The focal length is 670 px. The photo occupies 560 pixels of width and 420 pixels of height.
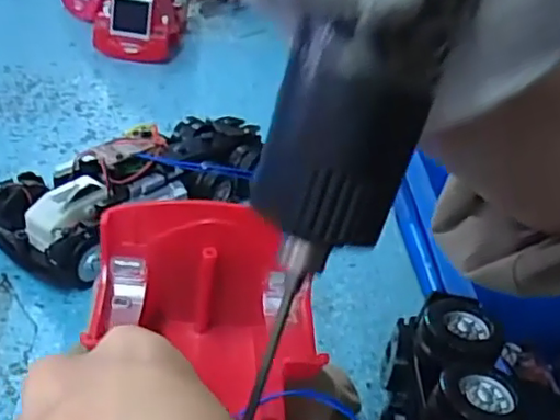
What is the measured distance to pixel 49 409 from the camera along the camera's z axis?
13.7 cm

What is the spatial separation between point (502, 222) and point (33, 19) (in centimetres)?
53.6

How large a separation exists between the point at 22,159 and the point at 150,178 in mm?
129

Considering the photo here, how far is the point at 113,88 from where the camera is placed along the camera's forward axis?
58.5 cm

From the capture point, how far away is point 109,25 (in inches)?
25.01

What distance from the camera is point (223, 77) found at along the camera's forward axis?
2.108ft

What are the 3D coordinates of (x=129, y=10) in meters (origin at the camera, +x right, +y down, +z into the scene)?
(-0.140, -0.183, 0.630)

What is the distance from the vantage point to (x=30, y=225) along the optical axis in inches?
14.43

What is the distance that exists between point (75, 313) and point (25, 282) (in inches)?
1.53

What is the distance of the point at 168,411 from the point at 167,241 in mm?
99

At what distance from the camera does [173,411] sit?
0.13 m

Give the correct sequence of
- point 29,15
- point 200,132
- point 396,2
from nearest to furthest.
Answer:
point 396,2 < point 200,132 < point 29,15

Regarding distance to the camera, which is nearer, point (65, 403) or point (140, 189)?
point (65, 403)

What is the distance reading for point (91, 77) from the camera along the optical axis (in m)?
0.60

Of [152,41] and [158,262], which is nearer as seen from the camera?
[158,262]

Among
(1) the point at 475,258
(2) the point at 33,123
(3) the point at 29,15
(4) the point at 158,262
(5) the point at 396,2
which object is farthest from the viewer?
(3) the point at 29,15

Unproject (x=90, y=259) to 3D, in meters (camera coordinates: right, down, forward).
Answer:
(-0.103, 0.027, 0.355)

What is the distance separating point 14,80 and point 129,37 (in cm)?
11.7

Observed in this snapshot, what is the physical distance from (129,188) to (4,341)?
11.3cm

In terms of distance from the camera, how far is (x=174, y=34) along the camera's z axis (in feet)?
2.16

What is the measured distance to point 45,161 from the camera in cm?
47.0

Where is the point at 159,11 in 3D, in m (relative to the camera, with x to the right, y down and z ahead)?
(-0.114, -0.185, 0.640)

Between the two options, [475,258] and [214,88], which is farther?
[214,88]
